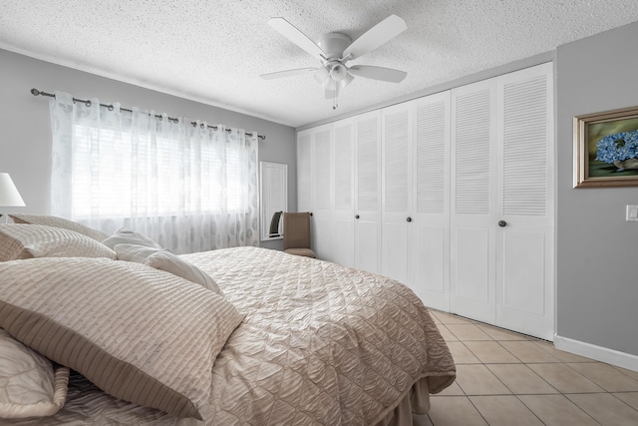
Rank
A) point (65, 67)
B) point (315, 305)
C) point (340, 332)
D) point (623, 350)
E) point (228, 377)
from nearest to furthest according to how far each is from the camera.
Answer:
point (228, 377) < point (340, 332) < point (315, 305) < point (623, 350) < point (65, 67)

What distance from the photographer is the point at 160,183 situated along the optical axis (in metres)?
3.13

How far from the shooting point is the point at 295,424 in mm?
820

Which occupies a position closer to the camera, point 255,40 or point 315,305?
point 315,305

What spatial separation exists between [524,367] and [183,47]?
3.58m

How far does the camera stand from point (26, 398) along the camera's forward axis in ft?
1.69

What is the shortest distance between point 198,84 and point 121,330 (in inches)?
118

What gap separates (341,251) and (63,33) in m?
3.53

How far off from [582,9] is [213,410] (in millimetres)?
2938

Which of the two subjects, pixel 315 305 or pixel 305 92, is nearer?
pixel 315 305

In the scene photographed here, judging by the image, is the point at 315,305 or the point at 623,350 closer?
the point at 315,305

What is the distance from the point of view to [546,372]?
2010 millimetres

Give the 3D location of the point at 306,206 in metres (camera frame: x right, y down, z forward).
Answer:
(-0.20, -0.11, 4.55)

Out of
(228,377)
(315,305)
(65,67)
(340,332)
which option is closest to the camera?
(228,377)

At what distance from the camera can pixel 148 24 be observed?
2023 millimetres

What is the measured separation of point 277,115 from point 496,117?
2.71m

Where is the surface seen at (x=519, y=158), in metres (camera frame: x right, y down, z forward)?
(1.82, -0.50, 2.58)

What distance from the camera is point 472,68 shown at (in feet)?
8.88

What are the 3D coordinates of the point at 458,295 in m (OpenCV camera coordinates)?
(1.45, 0.86, 2.99)

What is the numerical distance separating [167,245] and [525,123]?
3775 millimetres

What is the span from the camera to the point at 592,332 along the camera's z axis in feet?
7.15

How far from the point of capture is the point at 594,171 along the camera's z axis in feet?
7.13

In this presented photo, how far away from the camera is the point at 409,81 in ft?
9.82
